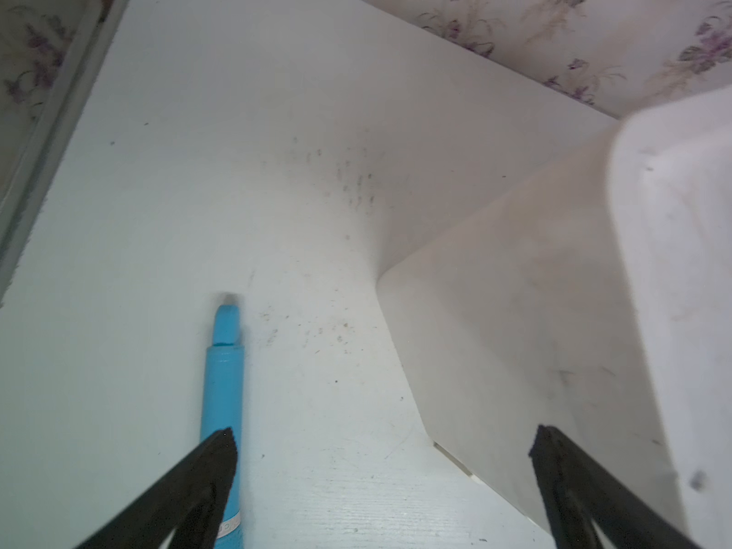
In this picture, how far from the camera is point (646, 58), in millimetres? The depth is 417mm.
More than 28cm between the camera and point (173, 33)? yes
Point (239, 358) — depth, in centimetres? 29.4cm.
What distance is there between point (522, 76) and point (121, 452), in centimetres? That's roughly 64.5cm.
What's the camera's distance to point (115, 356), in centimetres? 29.3cm from the camera.
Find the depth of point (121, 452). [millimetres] Roughly 283mm.
